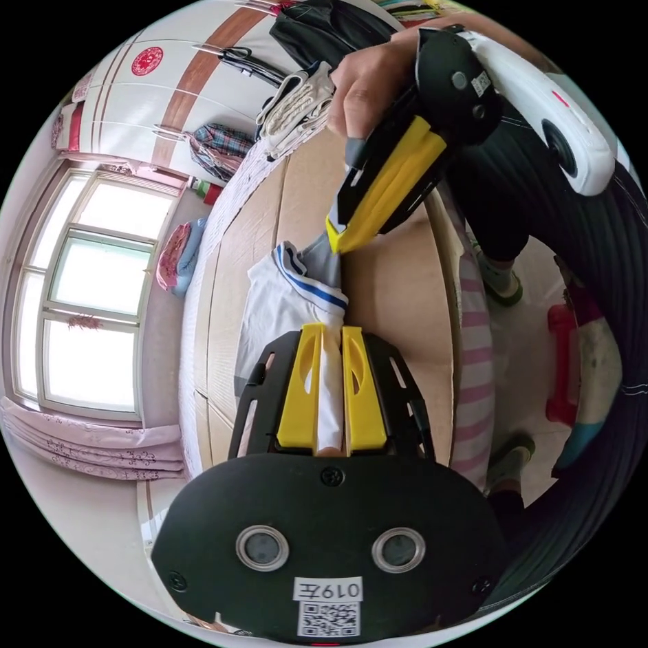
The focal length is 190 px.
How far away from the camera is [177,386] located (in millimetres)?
2295

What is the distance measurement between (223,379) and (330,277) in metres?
0.647

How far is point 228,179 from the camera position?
2182 millimetres

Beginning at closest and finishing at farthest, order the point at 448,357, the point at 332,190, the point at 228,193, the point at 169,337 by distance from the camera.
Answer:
the point at 448,357
the point at 332,190
the point at 228,193
the point at 169,337

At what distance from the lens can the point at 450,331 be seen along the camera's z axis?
185 mm

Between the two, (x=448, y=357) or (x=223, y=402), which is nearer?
(x=448, y=357)

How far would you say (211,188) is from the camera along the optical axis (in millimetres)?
2571

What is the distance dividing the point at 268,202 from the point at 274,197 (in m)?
0.034

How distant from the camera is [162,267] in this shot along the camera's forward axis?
1.880 m

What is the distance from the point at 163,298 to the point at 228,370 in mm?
2724

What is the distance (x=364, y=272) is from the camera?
0.271 meters

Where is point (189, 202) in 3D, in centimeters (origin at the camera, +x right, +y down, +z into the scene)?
(-249.5, -225.4, 264.4)

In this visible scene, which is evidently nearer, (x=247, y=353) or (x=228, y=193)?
(x=247, y=353)

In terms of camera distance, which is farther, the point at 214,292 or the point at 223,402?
the point at 214,292

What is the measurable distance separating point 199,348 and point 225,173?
264.2 cm

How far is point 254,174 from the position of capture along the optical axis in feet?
3.132

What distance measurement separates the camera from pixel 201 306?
113.9 centimetres

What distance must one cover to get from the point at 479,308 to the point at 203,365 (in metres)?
1.190

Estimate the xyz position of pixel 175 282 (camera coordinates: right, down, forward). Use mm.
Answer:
(-1888, -538, 2003)

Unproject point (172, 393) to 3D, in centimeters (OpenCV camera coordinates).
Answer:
(-226.0, 101.8, 222.4)

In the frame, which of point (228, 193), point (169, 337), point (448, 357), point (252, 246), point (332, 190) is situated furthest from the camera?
point (169, 337)

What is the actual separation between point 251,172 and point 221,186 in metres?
2.460

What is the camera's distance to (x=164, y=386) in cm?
216.7
